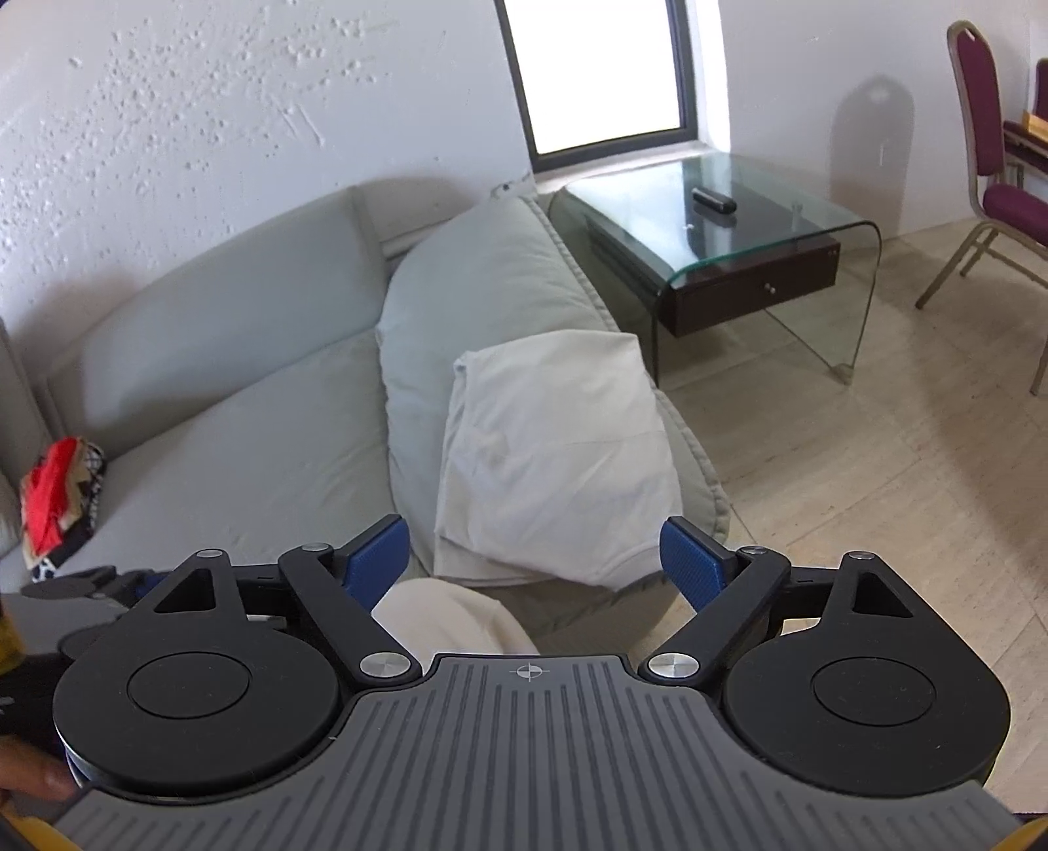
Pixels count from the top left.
> Would the cushion at (300, 282) mostly fit inside a crop of the image's right half?
No.
> If you stood in front of the camera facing into its lens, which hand would be on the side of the cushion at (300, 282): right or left?
Right.
